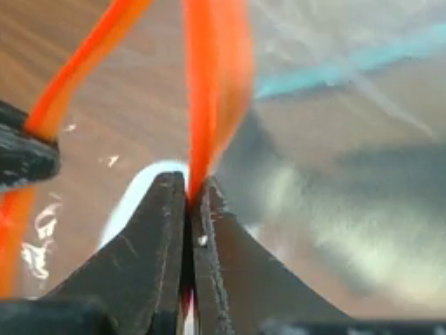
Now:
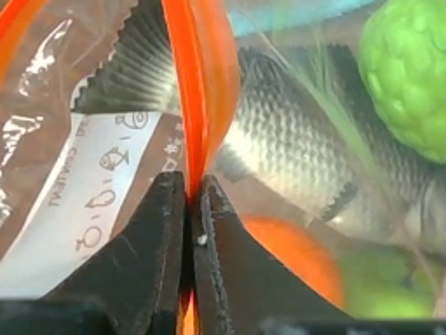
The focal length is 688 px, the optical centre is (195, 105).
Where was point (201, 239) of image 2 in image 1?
on the gripper
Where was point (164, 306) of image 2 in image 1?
on the gripper
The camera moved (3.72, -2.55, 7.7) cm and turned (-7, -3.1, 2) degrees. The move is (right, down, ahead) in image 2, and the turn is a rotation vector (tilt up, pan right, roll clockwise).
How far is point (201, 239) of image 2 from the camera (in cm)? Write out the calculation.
In image 1: it moves with the camera, so can't triangulate
Depth ≈ 10.5 cm
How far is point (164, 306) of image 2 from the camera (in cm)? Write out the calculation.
In image 1: it moves with the camera, so can't triangulate
Depth ≈ 7.8 cm
